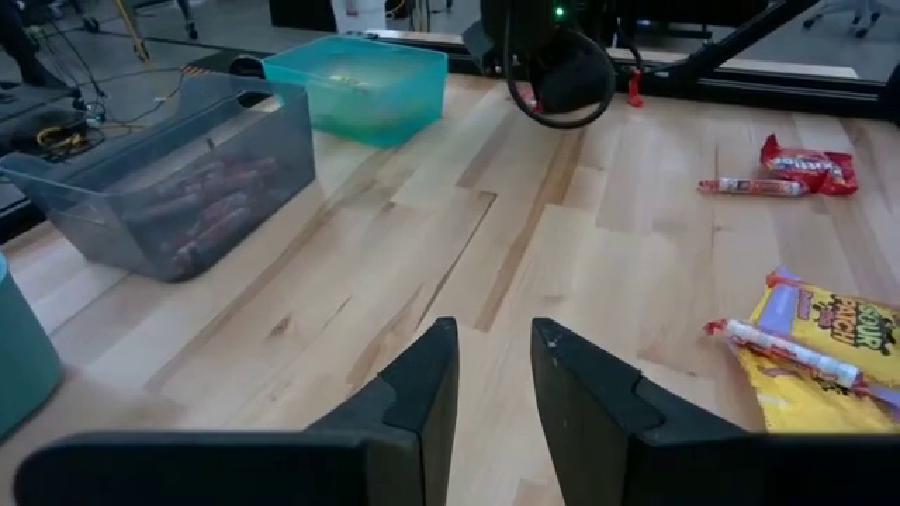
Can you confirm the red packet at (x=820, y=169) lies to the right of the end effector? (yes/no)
Yes

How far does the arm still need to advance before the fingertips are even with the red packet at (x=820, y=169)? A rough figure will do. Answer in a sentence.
Along the gripper's pointing direction, the red packet at (x=820, y=169) lies ahead of the fingertips by 29 centimeters.

